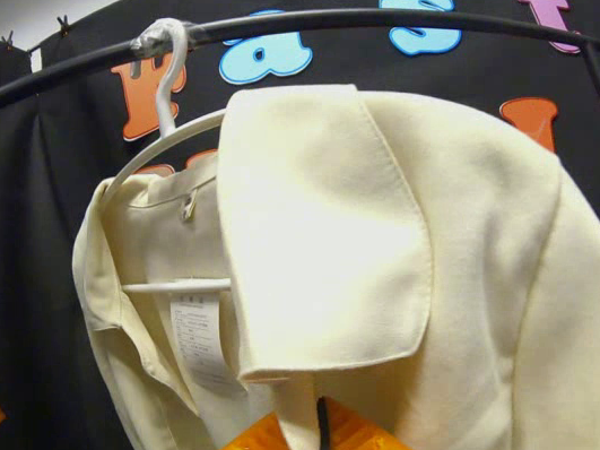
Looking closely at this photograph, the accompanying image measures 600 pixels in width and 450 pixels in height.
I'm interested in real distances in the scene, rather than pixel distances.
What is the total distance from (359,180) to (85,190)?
46.06 inches

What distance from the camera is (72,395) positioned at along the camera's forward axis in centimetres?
82.3

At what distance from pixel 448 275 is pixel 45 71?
1.010 ft

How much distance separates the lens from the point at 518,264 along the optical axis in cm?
10.5

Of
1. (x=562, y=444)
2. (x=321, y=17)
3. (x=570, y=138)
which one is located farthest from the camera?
(x=570, y=138)

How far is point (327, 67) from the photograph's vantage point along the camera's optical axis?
0.849m

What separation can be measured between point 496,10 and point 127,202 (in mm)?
1068

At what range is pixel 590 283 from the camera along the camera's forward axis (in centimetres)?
9.5

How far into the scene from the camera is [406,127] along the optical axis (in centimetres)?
12.7

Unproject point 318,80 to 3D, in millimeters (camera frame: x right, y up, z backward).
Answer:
(45, 422, -862)

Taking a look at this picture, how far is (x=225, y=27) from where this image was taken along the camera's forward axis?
222 millimetres

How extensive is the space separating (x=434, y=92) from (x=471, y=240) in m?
0.829

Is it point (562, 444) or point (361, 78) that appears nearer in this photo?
point (562, 444)

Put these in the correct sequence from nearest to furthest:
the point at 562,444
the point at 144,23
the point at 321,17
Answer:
the point at 562,444 → the point at 321,17 → the point at 144,23

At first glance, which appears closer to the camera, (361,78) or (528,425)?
(528,425)

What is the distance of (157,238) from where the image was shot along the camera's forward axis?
10.21 inches

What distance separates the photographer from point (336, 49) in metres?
0.834

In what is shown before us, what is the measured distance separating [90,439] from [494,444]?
119.6cm

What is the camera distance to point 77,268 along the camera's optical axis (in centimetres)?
28.6

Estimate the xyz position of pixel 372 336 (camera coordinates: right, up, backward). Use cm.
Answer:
(2.4, -4.2, -11.3)

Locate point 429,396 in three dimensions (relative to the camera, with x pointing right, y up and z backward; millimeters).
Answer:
(49, -74, -117)

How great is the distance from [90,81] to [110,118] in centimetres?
18.9

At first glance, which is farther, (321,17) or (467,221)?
(321,17)
